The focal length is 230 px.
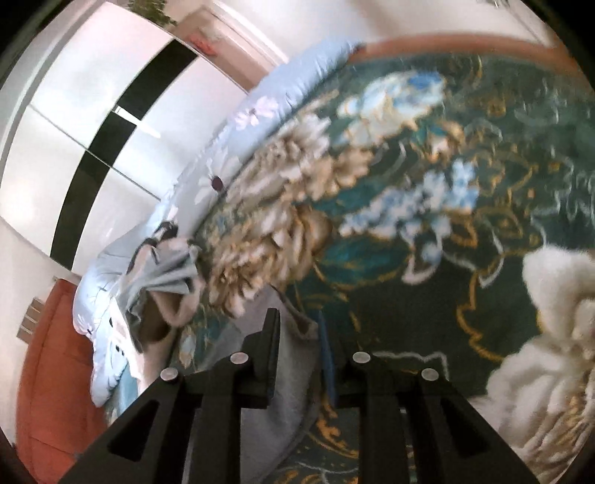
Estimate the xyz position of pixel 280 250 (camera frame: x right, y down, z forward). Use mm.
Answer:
(-18, -5, 267)

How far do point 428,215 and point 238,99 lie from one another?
1.76 meters

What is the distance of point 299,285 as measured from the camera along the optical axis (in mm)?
218

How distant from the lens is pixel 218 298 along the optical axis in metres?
0.31

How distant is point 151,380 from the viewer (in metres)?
0.33

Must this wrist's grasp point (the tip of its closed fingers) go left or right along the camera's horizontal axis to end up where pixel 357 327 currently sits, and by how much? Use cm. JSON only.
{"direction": "right", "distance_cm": 4.4}

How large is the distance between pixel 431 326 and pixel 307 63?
687 mm

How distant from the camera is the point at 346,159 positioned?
0.855ft

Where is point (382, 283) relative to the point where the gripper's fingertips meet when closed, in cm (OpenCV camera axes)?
(6.3, -1.5, 3.1)

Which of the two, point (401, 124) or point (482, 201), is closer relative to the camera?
point (482, 201)

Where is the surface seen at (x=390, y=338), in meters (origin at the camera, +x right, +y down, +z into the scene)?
(0.064, 0.056, 0.138)

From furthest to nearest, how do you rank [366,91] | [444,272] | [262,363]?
[366,91] → [444,272] → [262,363]

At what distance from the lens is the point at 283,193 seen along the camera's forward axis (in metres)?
0.33

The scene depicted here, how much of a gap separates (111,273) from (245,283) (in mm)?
1054

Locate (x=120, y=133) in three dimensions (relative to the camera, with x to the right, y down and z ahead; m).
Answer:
(-1.385, -0.955, 1.204)

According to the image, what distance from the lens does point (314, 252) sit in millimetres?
226

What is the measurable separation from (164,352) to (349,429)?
353 mm

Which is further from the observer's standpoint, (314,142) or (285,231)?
(314,142)

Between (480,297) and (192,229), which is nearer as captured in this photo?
(480,297)

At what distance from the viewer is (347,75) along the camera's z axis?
1.334 ft

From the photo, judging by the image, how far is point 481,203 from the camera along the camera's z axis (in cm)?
12.2

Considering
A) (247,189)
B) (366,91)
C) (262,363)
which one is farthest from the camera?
(247,189)

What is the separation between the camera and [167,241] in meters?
0.51

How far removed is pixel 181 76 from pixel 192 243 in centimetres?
149.6

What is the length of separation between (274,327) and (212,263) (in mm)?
312

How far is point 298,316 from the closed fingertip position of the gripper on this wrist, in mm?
67

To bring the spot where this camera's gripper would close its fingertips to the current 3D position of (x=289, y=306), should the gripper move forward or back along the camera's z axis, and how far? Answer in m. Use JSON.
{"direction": "forward", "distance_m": 0.077}
